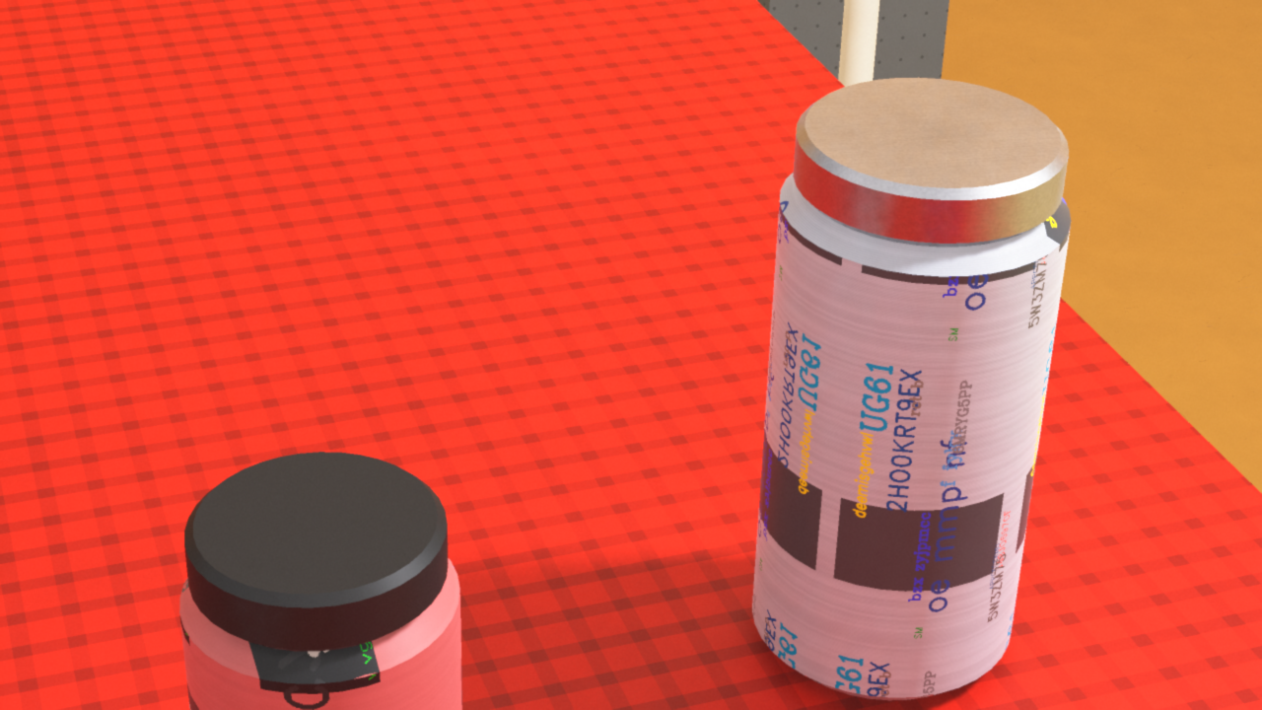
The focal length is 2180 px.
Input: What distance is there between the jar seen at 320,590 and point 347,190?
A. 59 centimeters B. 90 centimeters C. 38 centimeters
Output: C. 38 centimeters
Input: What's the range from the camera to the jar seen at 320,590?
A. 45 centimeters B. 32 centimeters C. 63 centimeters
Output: A. 45 centimeters
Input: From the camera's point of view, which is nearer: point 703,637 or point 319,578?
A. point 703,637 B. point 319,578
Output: B. point 319,578
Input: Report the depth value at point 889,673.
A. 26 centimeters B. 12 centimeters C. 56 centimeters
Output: C. 56 centimeters
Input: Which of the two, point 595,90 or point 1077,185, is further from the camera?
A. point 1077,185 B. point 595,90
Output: A. point 1077,185
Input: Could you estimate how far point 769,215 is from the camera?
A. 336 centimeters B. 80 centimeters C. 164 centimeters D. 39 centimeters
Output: B. 80 centimeters
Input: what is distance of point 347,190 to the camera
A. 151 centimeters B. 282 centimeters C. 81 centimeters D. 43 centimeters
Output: C. 81 centimeters
